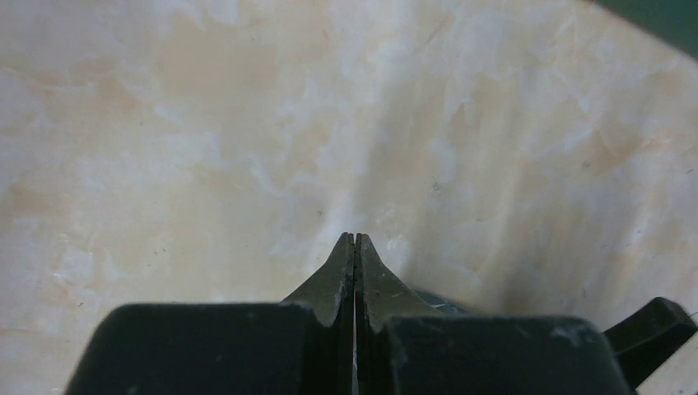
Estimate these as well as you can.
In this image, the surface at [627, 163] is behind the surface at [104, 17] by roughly 0.078 m.
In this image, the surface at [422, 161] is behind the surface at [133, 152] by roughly 0.034 m.
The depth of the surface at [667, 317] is 0.167 m.
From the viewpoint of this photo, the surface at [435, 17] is 0.178 m away.
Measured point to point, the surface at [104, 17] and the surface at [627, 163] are 0.290 m apart.
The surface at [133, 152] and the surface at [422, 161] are 0.135 m apart.
